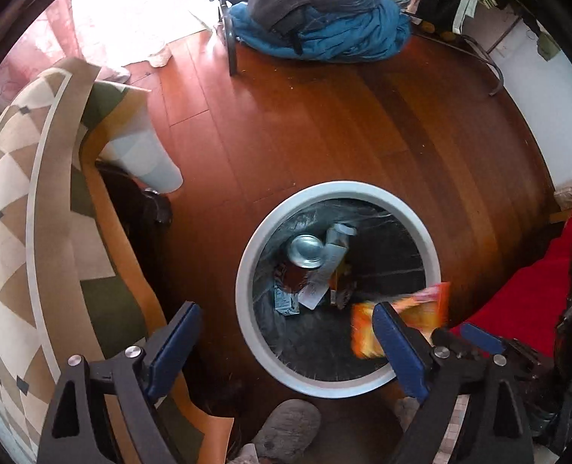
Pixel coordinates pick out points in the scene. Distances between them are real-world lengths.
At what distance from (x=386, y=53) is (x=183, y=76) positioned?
2.231ft

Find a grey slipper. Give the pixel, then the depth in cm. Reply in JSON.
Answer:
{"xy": [288, 431], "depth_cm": 37.8}

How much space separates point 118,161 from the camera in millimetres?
312

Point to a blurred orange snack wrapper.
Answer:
[424, 311]

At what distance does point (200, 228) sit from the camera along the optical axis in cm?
51.1

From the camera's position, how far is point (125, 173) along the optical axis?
0.346 m

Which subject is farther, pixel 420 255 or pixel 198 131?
pixel 198 131

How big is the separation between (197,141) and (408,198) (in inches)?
22.90

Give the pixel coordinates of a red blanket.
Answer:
[529, 292]

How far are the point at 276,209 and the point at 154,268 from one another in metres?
0.382

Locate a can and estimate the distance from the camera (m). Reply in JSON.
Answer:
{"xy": [306, 250], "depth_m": 0.343}

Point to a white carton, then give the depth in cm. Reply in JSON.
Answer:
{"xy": [335, 247], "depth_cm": 36.4}

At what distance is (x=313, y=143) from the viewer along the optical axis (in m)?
0.568

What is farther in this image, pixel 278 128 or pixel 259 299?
pixel 278 128

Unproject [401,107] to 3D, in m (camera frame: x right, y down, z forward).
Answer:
(0.380, -0.414, 0.621)

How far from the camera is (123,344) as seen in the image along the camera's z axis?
16.0 cm

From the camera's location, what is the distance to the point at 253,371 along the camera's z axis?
466 millimetres

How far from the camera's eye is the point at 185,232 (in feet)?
1.661

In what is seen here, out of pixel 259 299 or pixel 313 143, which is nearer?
pixel 259 299

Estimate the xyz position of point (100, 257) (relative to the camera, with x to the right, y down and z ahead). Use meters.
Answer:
(-0.197, 0.026, 0.188)

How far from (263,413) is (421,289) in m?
0.475

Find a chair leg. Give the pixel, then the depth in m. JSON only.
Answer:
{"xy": [231, 54], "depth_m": 0.505}

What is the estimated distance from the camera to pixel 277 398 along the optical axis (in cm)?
45.6
